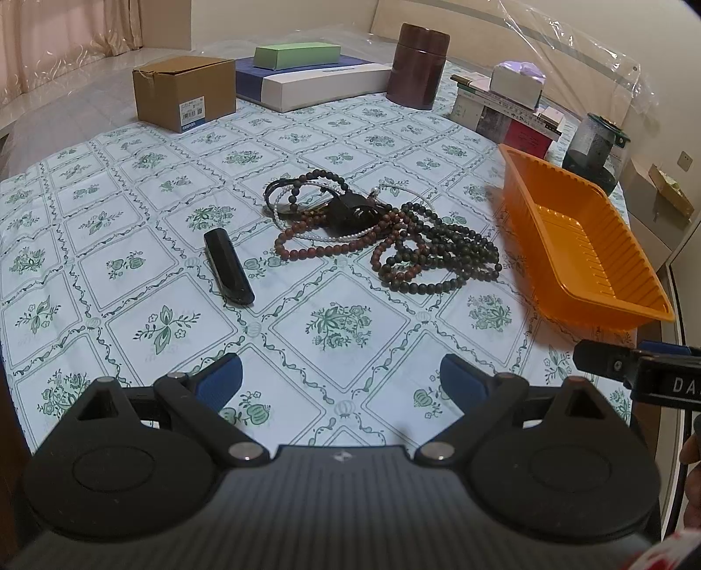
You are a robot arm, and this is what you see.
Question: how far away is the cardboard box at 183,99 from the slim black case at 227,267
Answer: roughly 33.7 centimetres

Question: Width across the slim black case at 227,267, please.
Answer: roughly 2.4 centimetres

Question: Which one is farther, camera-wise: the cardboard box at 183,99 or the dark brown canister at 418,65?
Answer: the dark brown canister

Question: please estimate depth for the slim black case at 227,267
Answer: roughly 24.0 centimetres

